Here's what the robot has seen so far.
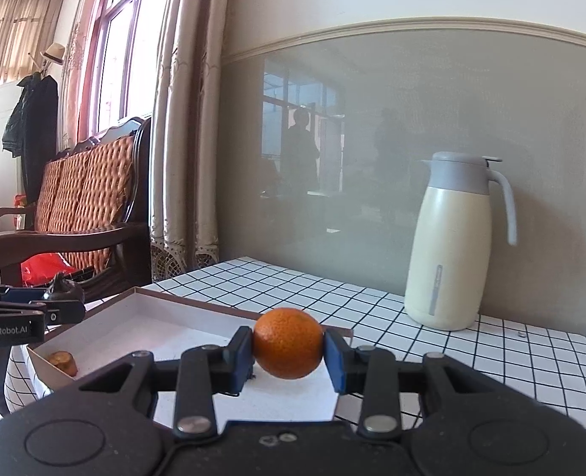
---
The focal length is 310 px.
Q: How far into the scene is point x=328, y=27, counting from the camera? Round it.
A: 25 inches
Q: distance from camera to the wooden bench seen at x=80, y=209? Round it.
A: 44 inches
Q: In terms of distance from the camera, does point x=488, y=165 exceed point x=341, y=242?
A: no
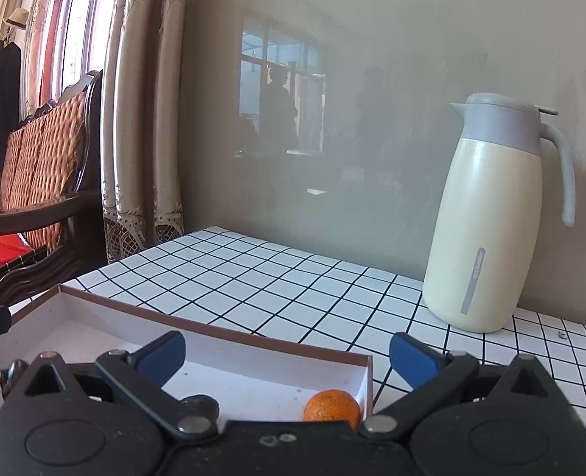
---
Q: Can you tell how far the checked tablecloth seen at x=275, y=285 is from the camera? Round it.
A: 17 inches
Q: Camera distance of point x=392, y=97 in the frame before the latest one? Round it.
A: 23 inches
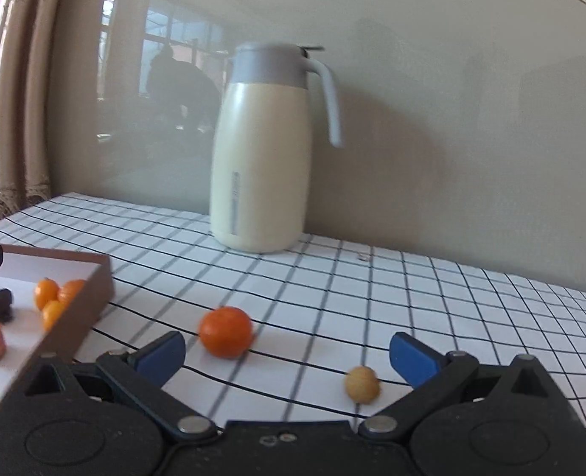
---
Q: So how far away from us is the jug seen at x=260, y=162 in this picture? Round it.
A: 15 inches
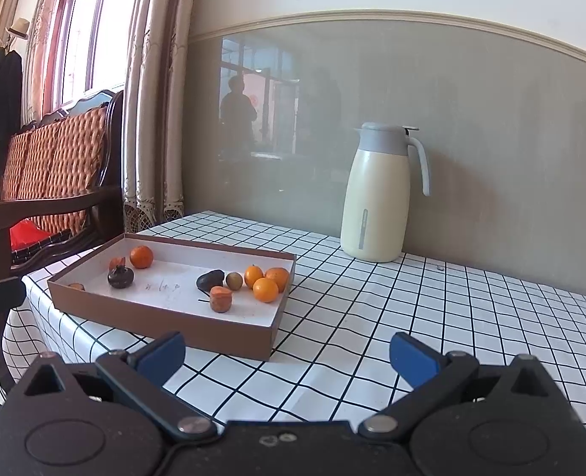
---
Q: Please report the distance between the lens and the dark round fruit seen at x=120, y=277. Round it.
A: 17 inches
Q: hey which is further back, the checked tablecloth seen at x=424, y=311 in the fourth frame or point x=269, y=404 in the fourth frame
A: the checked tablecloth seen at x=424, y=311 in the fourth frame
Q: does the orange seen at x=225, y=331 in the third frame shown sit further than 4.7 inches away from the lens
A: yes
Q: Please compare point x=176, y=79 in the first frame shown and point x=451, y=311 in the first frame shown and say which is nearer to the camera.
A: point x=451, y=311 in the first frame shown
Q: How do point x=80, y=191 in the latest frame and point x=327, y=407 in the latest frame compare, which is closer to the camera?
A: point x=327, y=407 in the latest frame
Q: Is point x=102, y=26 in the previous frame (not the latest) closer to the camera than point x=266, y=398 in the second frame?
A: no
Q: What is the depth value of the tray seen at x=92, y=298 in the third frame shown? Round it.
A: 9 inches
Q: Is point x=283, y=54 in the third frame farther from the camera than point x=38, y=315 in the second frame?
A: yes
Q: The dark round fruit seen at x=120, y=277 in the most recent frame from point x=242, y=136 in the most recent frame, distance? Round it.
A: 22 inches
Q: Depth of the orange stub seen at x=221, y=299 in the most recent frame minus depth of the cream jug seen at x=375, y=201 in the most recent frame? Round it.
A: -7 inches
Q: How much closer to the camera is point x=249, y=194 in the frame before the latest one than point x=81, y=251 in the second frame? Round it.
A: 12 inches
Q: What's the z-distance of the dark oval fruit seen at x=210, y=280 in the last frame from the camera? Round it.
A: 18 inches
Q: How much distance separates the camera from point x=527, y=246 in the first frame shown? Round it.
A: 18 inches
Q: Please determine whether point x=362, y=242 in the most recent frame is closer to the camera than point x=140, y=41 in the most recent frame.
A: yes
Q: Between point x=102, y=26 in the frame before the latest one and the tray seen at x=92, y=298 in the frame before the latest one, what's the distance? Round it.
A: 25 inches
